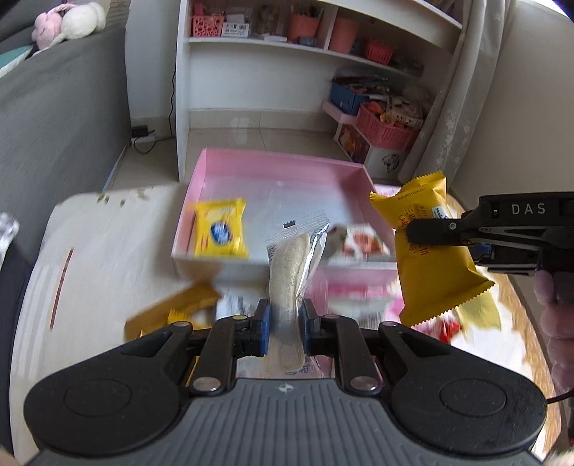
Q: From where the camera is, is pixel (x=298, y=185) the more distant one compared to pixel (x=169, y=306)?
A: yes
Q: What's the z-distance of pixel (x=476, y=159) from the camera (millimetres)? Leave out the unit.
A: 763
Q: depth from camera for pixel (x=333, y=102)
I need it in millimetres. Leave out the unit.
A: 1059
